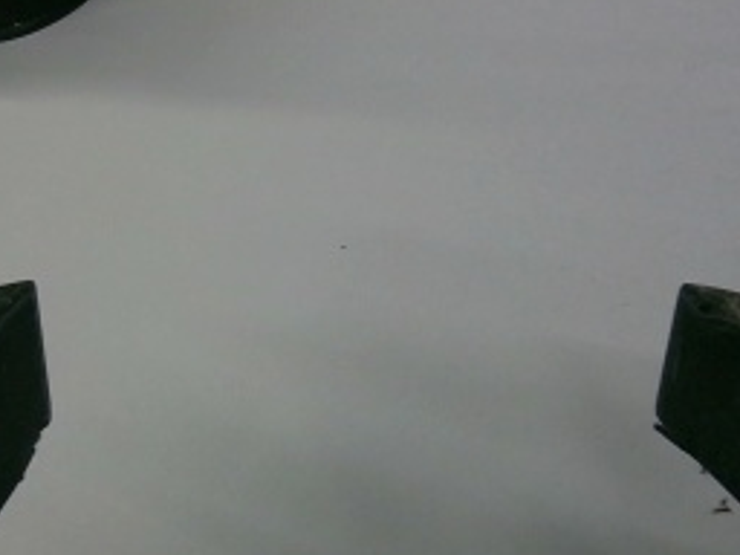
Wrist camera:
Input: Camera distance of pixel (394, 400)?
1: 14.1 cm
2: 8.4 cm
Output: 1
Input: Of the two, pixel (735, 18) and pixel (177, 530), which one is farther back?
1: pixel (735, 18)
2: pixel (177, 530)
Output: 1
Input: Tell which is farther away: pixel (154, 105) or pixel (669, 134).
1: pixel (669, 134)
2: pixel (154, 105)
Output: 2
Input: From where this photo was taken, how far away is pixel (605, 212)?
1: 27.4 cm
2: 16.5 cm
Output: 2
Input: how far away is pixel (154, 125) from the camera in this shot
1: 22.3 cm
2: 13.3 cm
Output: 1
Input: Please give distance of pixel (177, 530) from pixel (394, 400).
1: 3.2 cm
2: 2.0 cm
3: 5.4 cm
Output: 3
